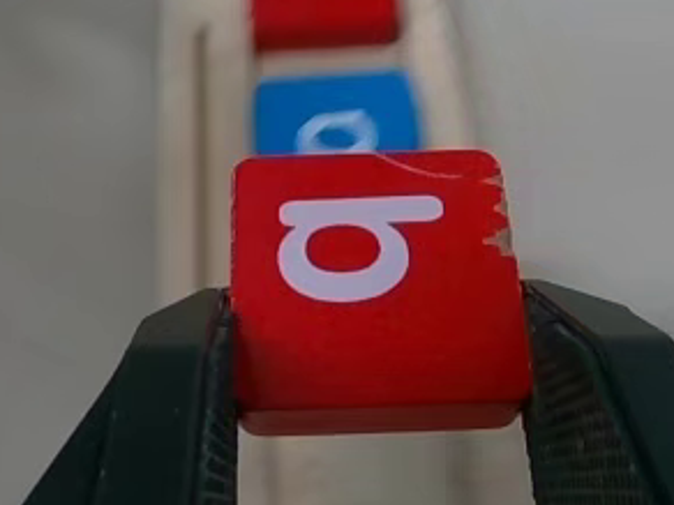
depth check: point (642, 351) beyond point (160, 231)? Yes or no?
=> No.
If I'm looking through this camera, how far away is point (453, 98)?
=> About 19.0 centimetres.
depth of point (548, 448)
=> About 8.9 centimetres.
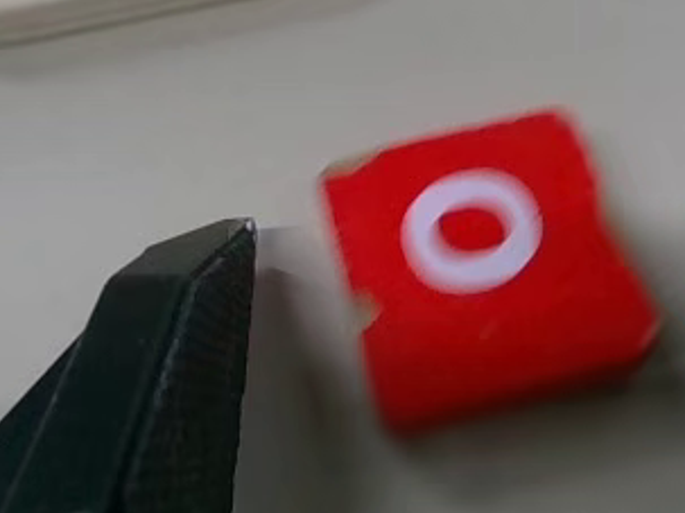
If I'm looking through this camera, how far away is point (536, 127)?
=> About 10.3 centimetres.
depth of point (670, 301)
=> About 10.1 centimetres.
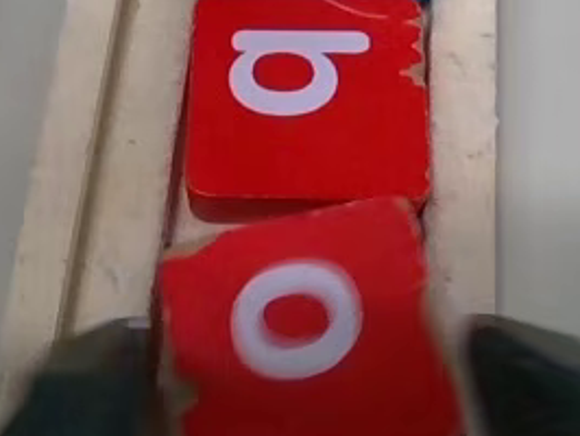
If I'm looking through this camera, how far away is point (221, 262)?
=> About 10.4 centimetres.
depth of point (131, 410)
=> About 8.8 centimetres.
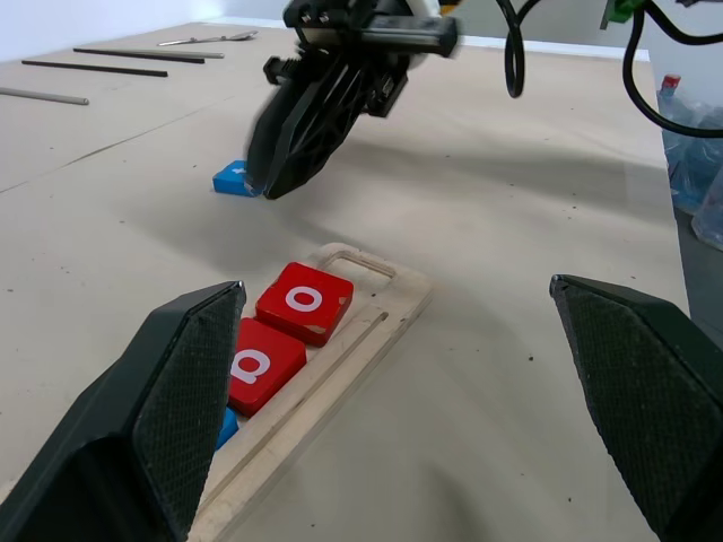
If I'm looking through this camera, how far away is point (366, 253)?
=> About 21.4 centimetres.
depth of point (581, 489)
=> About 12.6 centimetres.
